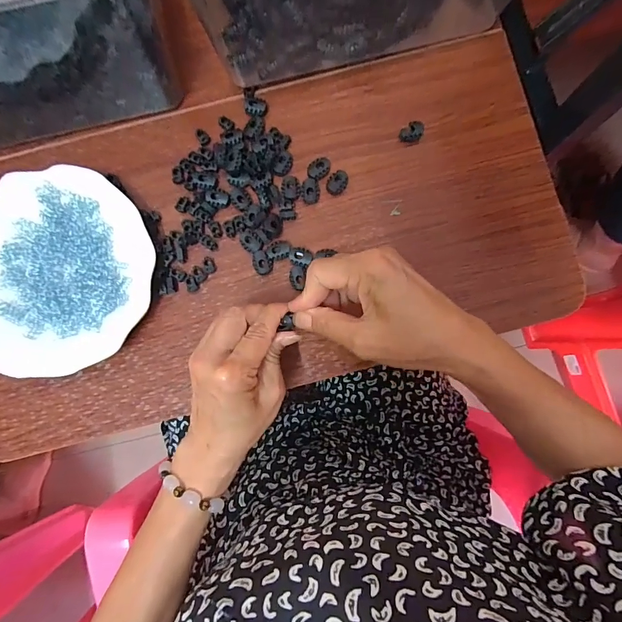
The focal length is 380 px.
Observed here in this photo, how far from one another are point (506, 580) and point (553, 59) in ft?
1.522

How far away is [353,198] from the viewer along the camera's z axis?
0.377 meters

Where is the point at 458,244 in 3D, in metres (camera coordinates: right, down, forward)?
(0.136, -0.060, 0.359)

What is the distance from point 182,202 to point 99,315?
13.0 centimetres

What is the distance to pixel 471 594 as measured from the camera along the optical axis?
18.4 cm

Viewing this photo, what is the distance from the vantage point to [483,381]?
252mm

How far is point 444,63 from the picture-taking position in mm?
386

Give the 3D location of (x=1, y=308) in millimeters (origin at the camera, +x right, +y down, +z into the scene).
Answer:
(-283, -1, 345)

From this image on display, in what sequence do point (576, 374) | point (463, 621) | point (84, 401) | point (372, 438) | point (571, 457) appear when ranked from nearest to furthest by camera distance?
point (463, 621), point (571, 457), point (84, 401), point (372, 438), point (576, 374)

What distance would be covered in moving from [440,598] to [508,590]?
0.045 meters

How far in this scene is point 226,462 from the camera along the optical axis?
0.282m

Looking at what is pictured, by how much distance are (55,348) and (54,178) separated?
0.155 metres

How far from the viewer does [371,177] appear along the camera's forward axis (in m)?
0.379

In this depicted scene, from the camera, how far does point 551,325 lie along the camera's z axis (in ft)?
2.697

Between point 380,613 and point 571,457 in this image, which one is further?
point 571,457

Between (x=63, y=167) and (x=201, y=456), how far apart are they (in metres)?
0.287

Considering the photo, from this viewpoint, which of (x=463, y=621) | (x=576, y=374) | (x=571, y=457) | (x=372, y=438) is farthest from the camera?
(x=576, y=374)

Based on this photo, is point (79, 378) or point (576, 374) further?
point (576, 374)

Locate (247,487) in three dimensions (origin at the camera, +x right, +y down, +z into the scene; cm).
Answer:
(-6.9, 19.1, 39.6)

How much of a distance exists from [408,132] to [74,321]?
0.357 m

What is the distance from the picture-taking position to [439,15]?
38.3 centimetres

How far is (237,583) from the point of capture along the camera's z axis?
0.684ft

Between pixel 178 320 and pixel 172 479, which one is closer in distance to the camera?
pixel 172 479
